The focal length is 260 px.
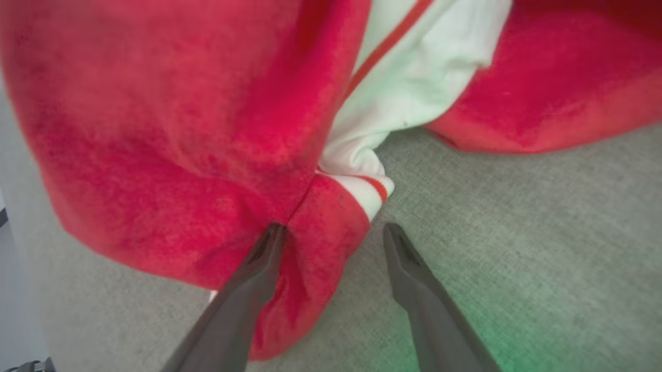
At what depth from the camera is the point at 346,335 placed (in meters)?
0.094

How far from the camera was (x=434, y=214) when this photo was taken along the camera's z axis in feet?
0.334

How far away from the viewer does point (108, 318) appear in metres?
0.121

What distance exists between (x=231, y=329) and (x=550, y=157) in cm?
13.1

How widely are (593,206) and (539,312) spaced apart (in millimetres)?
46

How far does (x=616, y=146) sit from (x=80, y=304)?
0.265m

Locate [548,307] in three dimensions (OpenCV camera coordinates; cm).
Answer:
(7.4, 4.2, 8.4)

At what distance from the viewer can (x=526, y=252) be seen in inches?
3.59

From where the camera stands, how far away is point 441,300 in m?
0.069

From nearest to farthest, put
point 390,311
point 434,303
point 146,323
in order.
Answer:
1. point 434,303
2. point 390,311
3. point 146,323

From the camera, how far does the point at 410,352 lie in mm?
88

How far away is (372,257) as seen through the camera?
0.101 m

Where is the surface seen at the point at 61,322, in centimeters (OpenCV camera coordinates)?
(-14.5, 7.4, 12.9)

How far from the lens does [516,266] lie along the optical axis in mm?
90

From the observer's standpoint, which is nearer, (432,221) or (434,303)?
(434,303)

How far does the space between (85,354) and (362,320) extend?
0.140 metres

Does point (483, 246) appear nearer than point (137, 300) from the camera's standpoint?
Yes

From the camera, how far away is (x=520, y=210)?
97 millimetres

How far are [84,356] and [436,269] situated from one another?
0.172 meters

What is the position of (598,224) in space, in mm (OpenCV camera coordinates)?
(99, 15, 90)

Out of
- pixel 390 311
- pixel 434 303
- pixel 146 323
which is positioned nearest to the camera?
pixel 434 303

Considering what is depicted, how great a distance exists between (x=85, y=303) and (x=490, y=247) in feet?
0.639
